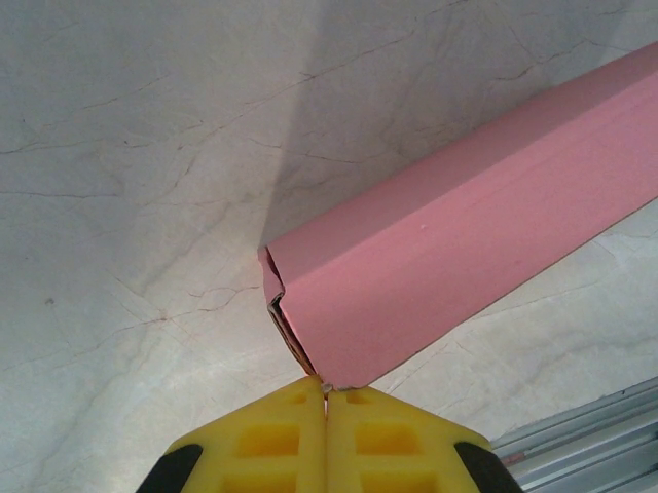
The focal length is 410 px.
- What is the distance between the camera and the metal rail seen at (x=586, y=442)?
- 0.298 metres
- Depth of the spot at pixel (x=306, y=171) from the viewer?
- 0.215 metres
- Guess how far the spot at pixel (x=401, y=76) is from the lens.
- 0.217 metres
